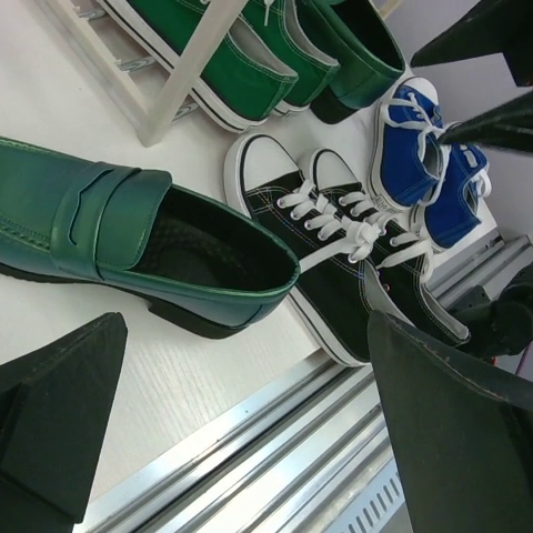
To pass between the blue sneaker @ 410,161 and the glossy dark green loafer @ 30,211 without going around either, which side of the blue sneaker @ 410,161 should the fingers skim past, left or right?
left

To centre the glossy dark green loafer in the next shot, should the wrist yaw right or left?
left

If the glossy dark green loafer gets picked up only if it is not closer to the camera than the blue sneaker @ 410,161, does the glossy dark green loafer get picked up?
no

Would the blue sneaker @ 410,161 need a longer hook than the glossy dark green loafer to pull it in to the camera?
yes

